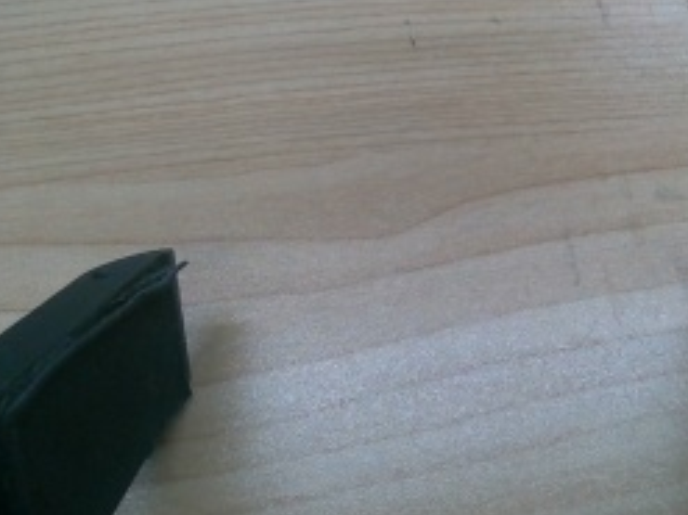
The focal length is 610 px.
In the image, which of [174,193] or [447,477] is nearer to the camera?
[447,477]

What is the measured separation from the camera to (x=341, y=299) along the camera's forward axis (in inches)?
4.10

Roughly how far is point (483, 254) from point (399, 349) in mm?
22

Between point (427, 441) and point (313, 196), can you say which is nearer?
point (427, 441)

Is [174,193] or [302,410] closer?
[302,410]

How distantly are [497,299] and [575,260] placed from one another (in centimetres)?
1.6

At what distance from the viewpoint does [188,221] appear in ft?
0.37

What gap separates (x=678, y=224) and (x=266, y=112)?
0.08 m

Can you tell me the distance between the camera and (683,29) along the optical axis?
121 mm

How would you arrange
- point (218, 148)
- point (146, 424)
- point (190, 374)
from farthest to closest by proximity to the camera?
point (218, 148) > point (190, 374) > point (146, 424)

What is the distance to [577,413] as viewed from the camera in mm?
91

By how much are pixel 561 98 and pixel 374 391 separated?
6.9 centimetres

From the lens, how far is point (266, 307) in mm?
105

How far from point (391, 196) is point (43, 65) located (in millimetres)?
81

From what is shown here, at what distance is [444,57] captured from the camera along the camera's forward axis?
0.12m

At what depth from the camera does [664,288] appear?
0.321 feet

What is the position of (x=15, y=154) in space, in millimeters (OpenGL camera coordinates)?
(-64, 20, -125)

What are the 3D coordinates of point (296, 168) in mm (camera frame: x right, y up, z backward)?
(-9, 17, -116)

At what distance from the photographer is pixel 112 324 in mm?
72

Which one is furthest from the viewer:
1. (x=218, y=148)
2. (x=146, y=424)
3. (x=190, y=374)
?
(x=218, y=148)

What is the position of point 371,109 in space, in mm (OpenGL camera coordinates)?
(6, 30, -120)

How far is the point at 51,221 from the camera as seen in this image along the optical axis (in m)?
0.12

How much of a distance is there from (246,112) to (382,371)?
0.195 ft
